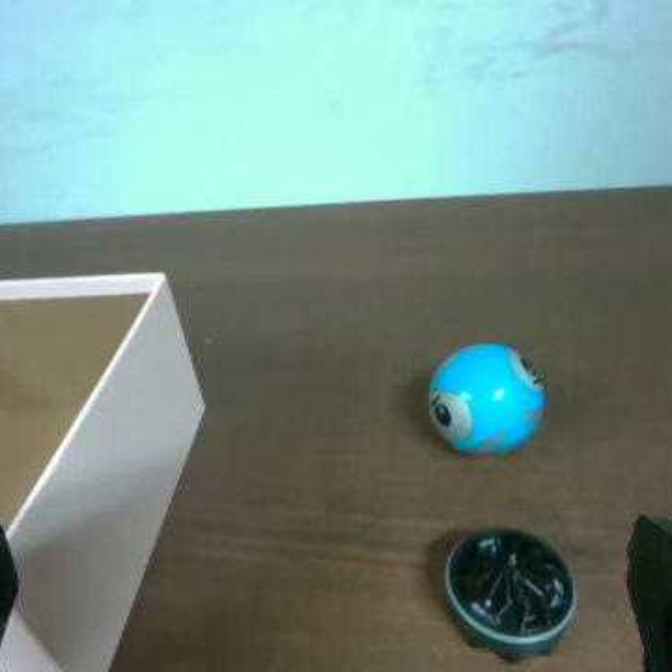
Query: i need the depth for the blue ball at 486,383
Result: 31 centimetres.
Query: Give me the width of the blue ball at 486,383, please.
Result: Best guess: 6 centimetres.
